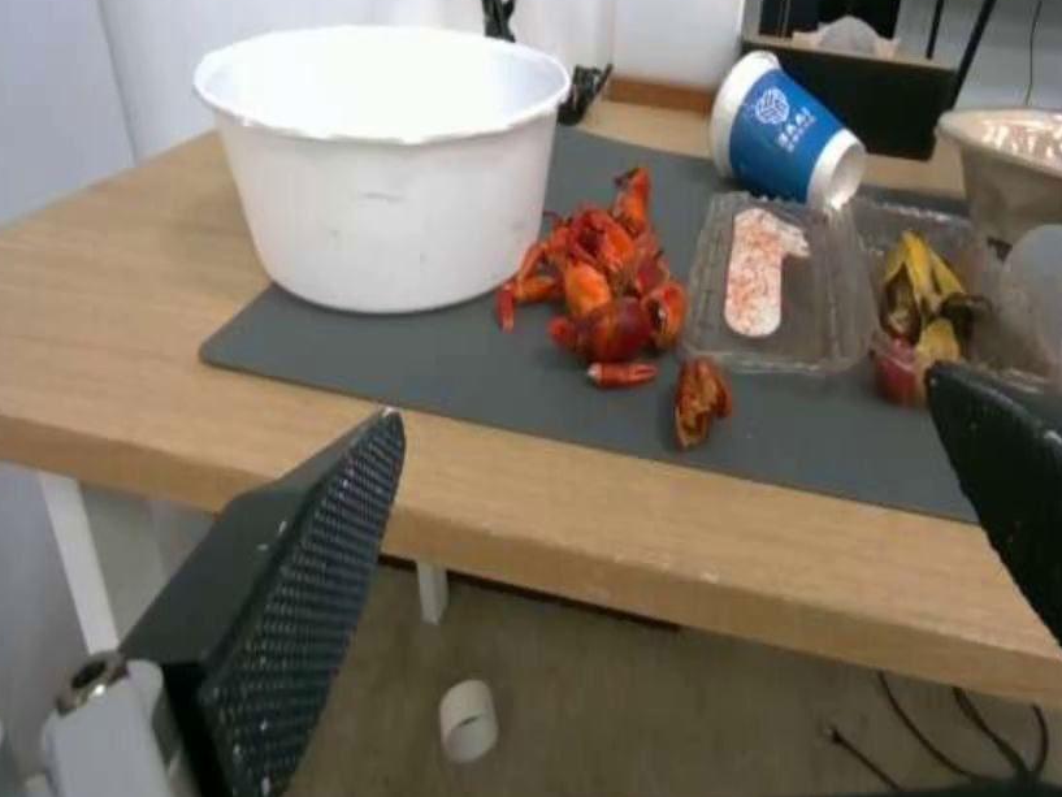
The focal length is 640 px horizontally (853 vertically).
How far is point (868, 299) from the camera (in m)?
0.341
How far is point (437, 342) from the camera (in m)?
0.330
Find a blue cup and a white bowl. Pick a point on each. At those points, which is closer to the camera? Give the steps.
Blue cup: pixel (777, 141), depth: about 49.4 cm
White bowl: pixel (388, 147), depth: about 29.4 cm
Comparison: 29.4 < 49.4
Closer: white bowl
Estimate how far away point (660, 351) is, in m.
0.340
